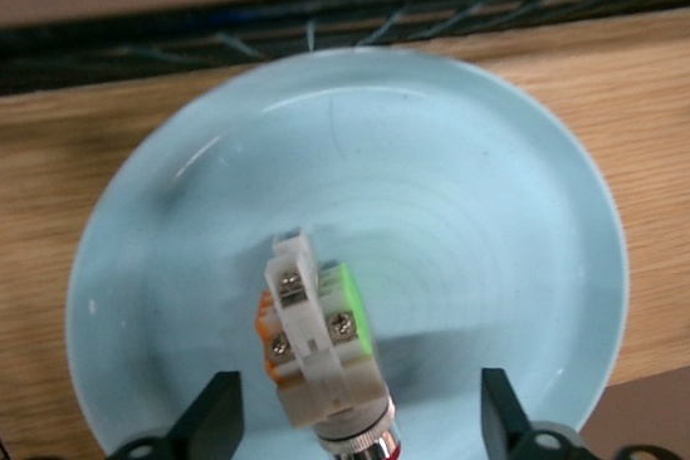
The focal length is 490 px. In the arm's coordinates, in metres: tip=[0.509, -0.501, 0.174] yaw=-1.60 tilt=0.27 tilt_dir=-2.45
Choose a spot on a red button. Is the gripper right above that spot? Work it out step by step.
Red button: at (322, 363)
Spot straight below the gripper: (363, 388)
Offset right in the image ≈ -0.013 m
Offset up in the image ≈ 0.023 m
Image right, in the arm's axes = (cos(yaw), sin(yaw)) = (cos(-1.60), sin(-1.60)) = (-0.029, -1.000)
Image up, in the arm's axes = (-sin(yaw), cos(yaw)) = (1.000, -0.029)
Move = offset right × image right + offset up × image up = -0.013 × (-0.029, -1.000) + 0.023 × (1.000, -0.029) = (0.023, 0.012) m
Target = tip + move = (0.509, -0.501) + (0.023, 0.012) = (0.532, -0.489) m
Length of the move = √(0.023² + 0.012²) = 0.026 m
Lined up (within 0.02 m)? 0.026 ≥ 0.02, so no
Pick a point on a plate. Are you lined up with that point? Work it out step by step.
Plate: at (465, 174)
Spot straight below the gripper: (363, 388)
Offset right in the image ≈ 0.043 m
Offset up in the image ≈ 0.066 m
Image right, in the arm's axes = (cos(yaw), sin(yaw)) = (cos(-1.60), sin(-1.60)) = (-0.029, -1.000)
Image up, in the arm's axes = (-sin(yaw), cos(yaw)) = (1.000, -0.029)
Move = offset right × image right + offset up × image up = 0.043 × (-0.029, -1.000) + 0.066 × (1.000, -0.029) = (0.065, -0.045) m
Target = tip + move = (0.509, -0.501) + (0.065, -0.045) = (0.574, -0.546) m
Length of the move = √(0.065² + (-0.045)²) = 0.079 m
Lined up (within 0.02 m)? 0.079 ≥ 0.02, so no
